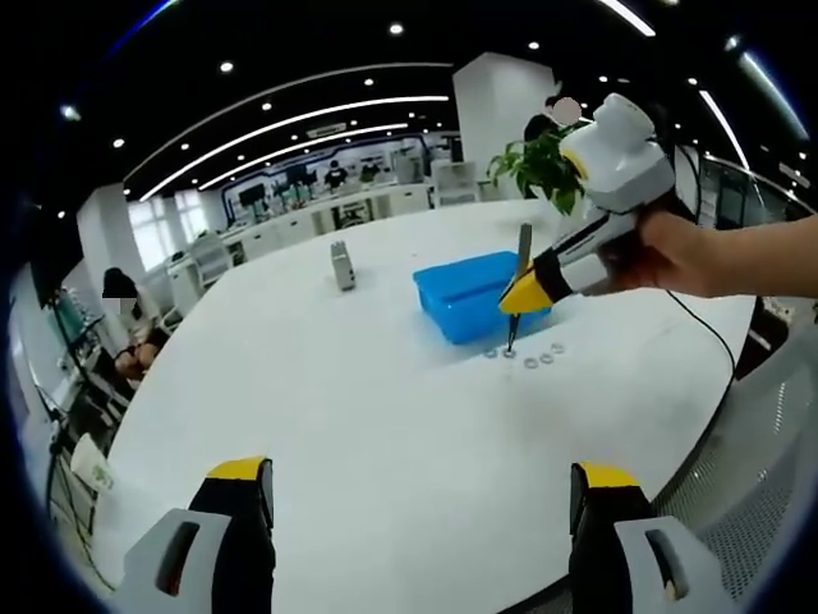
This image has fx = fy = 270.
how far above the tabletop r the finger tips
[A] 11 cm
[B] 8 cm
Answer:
B
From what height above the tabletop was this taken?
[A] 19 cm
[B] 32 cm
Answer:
A
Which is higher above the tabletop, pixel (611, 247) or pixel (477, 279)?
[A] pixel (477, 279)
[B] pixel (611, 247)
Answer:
B
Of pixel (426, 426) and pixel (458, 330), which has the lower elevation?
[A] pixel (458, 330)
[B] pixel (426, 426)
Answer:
B
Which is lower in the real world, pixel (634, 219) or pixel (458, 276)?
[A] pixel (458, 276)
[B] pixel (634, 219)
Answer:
A
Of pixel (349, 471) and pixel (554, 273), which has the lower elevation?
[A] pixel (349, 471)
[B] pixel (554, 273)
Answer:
A
